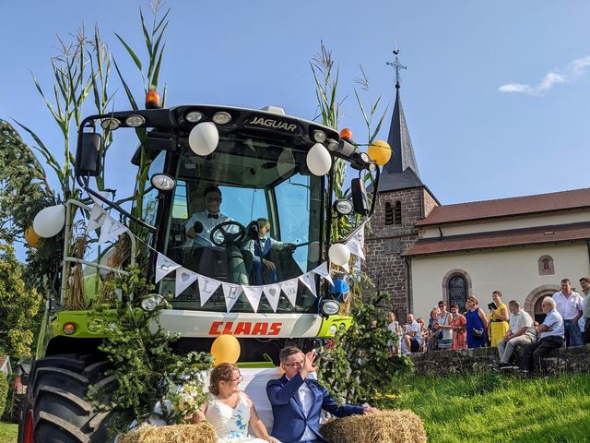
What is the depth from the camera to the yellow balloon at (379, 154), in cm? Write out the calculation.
Edges: (379, 139), (379, 166)
Physical size parallel to the image plane: about 27.1 cm
Apparent size = 166 - 139 = 27 px
Focal length: about 650 px
Depth = focal length * physical size / apparent size = 650 * 27.1 / 27 = 652.4 cm
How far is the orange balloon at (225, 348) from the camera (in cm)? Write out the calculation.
Edges: (225, 334), (225, 363)
Physical size parallel to the image plane: about 23.2 cm
Apparent size = 363 - 334 = 29 px
Depth = focal length * physical size / apparent size = 650 * 23.2 / 29 = 520.0 cm
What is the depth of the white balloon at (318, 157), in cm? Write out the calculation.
Edges: (318, 143), (319, 176)
Physical size parallel to the image plane: about 30.1 cm
Apparent size = sqrt((319 - 318)^2 + (176 - 143)^2) = 33 px
Depth = focal length * physical size / apparent size = 650 * 30.1 / 33 = 592.9 cm
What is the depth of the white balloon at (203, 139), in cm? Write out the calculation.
Edges: (204, 121), (204, 156)
Physical size parallel to the image plane: about 28.6 cm
Apparent size = 156 - 121 = 35 px
Depth = focal length * physical size / apparent size = 650 * 28.6 / 35 = 531.1 cm
